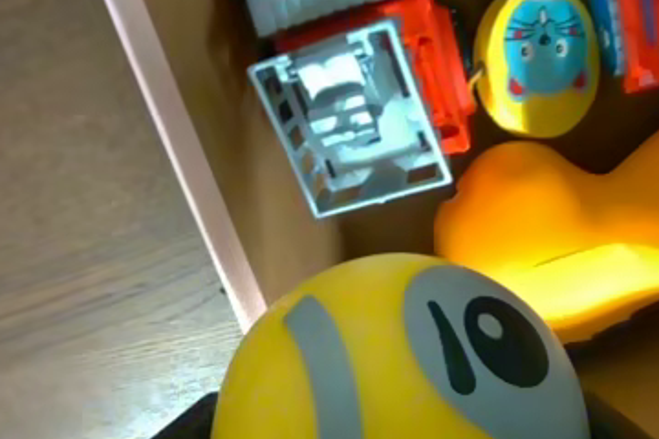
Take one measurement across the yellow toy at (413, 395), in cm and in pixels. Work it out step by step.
True size ≈ 4.8 cm
Edges: (219, 397), (580, 395)
Size in pixels = √((580 − 219)² + (397 − 395)²) = 361 px
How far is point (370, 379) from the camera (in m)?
0.071
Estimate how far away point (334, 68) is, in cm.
14.3
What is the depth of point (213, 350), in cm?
27.8
